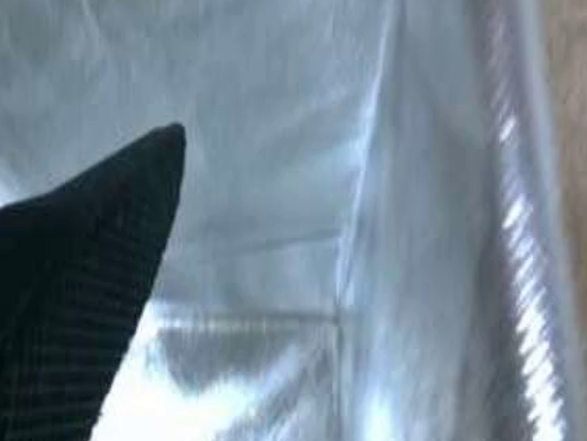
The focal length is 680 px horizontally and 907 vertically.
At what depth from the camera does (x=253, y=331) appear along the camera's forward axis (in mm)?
371

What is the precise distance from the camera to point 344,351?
35.7 cm

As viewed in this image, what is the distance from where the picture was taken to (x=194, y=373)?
368mm

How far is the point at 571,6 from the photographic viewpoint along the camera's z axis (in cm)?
42.7

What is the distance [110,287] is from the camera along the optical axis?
3.87 inches

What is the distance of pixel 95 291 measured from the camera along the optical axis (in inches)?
3.70

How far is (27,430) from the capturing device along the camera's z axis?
0.082 m
